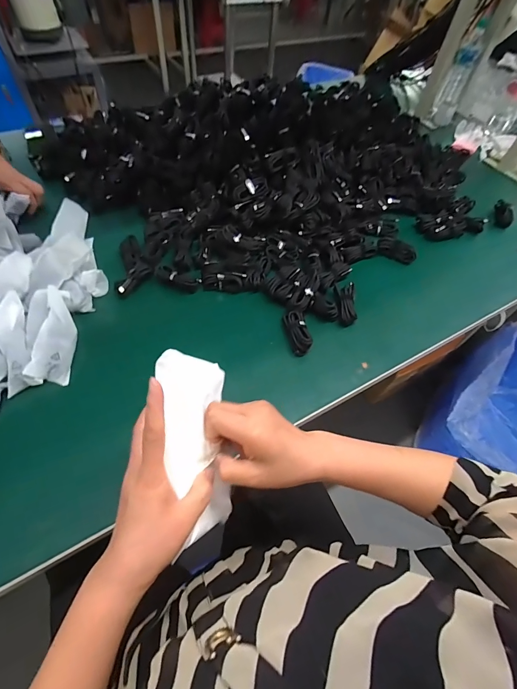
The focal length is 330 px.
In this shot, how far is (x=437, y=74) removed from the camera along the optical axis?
102.8 centimetres

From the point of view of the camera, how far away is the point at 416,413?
4.328ft

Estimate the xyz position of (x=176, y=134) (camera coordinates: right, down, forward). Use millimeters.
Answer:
(-172, -441, 699)

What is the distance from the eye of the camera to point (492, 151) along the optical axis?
0.966 meters

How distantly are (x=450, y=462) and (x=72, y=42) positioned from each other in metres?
2.678

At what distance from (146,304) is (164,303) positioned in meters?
0.032

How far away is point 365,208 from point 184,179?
1.260ft

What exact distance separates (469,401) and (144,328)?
105.9 centimetres

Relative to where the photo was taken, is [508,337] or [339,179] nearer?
[339,179]

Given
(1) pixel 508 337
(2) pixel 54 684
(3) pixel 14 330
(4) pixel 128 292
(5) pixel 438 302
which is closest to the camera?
(2) pixel 54 684

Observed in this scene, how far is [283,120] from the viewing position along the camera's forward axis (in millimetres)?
684

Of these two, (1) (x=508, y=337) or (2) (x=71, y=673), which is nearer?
(2) (x=71, y=673)

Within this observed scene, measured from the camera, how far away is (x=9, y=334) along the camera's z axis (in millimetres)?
484

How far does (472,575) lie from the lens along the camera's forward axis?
0.276 meters

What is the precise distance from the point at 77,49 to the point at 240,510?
2.602m

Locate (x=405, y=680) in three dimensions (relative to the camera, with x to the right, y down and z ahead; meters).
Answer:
(0.082, 0.188, 0.187)

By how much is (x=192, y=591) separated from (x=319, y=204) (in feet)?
2.164

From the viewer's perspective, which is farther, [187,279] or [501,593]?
[187,279]

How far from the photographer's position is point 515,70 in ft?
4.845

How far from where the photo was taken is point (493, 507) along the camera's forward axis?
0.307 m

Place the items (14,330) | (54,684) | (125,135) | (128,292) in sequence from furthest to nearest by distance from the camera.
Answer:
(125,135), (128,292), (14,330), (54,684)

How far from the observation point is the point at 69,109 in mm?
2083

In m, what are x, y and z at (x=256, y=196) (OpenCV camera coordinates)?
(-0.004, -0.298, 0.671)
